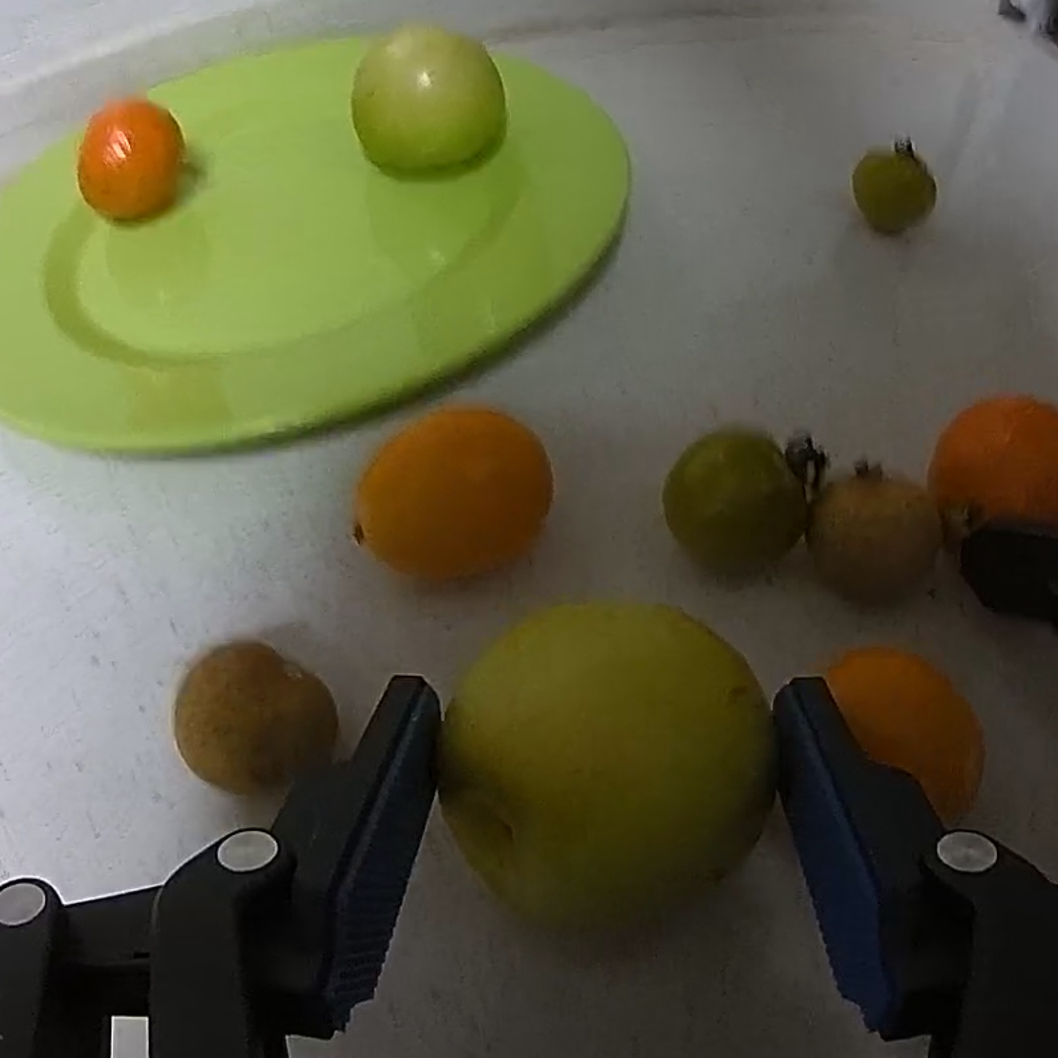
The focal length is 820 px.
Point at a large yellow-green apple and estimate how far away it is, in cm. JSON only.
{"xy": [603, 754], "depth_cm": 8.9}
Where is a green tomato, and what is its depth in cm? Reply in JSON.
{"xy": [426, 96], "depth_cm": 21.9}
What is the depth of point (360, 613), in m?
0.155
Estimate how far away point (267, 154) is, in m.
0.252
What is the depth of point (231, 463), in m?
0.175
